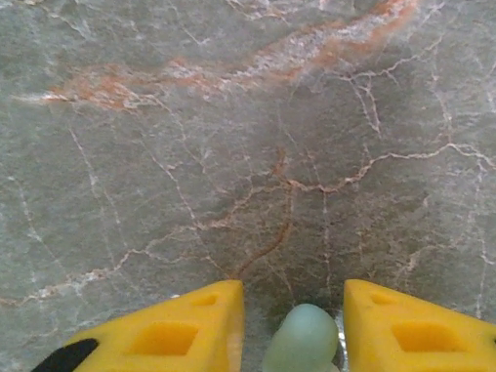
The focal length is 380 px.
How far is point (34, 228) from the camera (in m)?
0.103
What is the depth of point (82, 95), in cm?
9.5
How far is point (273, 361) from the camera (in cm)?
8.8
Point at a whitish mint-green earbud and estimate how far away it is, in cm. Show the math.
Position in the image: (301, 351)
Opposite edges: (268, 347), (336, 347)
Size in the image = 336 − 268 = 68 px
True size ≈ 1.6 cm
Depth = focal length × true size ÷ size in the image = 380 × 1.6 ÷ 68 = 8.9 cm
